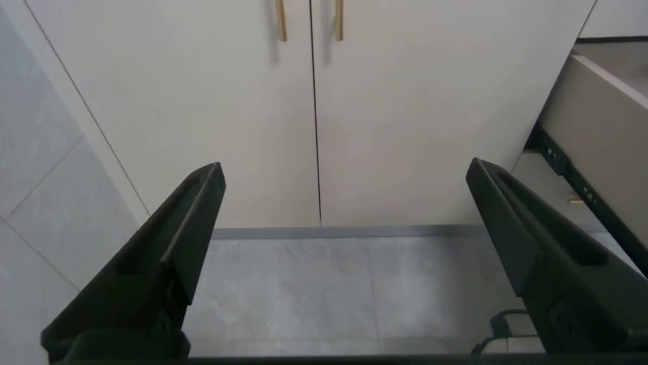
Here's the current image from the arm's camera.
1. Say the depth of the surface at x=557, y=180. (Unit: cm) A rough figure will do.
73 cm
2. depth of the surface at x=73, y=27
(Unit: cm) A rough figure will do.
49 cm
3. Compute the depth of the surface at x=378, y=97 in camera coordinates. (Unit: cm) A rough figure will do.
58 cm
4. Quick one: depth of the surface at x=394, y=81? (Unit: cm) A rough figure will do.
56 cm
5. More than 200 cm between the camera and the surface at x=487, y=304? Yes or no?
no
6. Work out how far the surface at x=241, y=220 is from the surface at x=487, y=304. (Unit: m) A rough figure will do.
0.63 m
